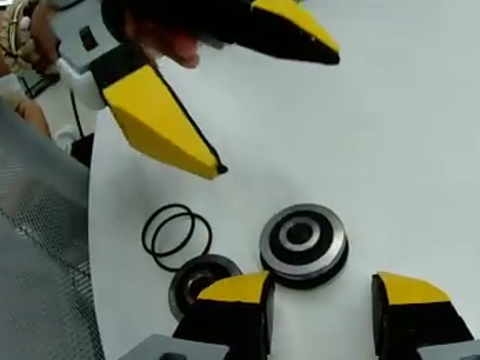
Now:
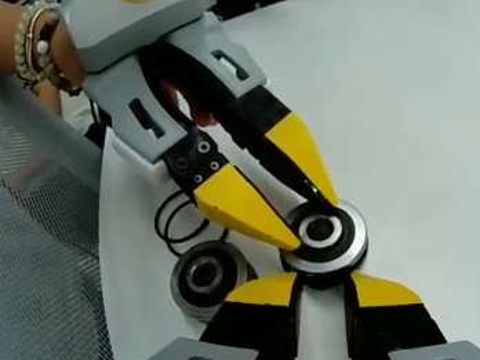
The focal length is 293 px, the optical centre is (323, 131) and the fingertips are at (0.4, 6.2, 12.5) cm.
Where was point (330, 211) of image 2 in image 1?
[311, 217]
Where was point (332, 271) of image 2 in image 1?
[310, 273]
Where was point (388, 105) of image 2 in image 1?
[368, 109]
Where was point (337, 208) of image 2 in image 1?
[317, 214]
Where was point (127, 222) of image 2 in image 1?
[116, 238]
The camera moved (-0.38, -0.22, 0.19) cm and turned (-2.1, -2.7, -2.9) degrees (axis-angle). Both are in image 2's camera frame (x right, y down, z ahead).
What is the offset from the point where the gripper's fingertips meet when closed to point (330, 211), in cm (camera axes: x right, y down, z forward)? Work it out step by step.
Match in image 1: (311, 217)
Lens distortion: small
Corrected for the turn = (311, 217) rotated by (2.1, 2.7, 2.9) degrees = (321, 205)
Disparity in x = 321 - 330 = -9 px, too small to triangulate
Estimated depth ~ 13.3 cm
Right of the camera ~ 0.3 cm
Down from the camera ~ 3.8 cm
From the fingertips = (right, down, depth) - fingertips = (0.3, 3.8, 13.3) - (0.4, 6.2, 12.5) = (-0.1, -2.4, 0.8) cm
Is that point where the fingertips would close? no
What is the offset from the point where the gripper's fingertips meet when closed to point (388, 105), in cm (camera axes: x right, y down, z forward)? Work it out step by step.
Match in image 1: (368, 109)
Lens distortion: small
Corrected for the turn = (368, 109) rotated by (2.1, 2.7, 2.9) degrees = (384, 101)
Disparity in x = 384 - 388 = -4 px, too small to triangulate
Estimated depth ~ 22.9 cm
Right of the camera = (x - centre x) * depth / focal length = (388 - 323) * 22.9 / 293 = 5.1 cm
Down from the camera = (y - centre y) * depth / focal length = (105 - 131) * 22.9 / 293 = -2.0 cm
From the fingertips = (right, down, depth) - fingertips = (5.1, -2.0, 22.9) - (0.4, 6.2, 12.5) = (4.7, -8.2, 10.4) cm
Is that point where the fingertips would close? no
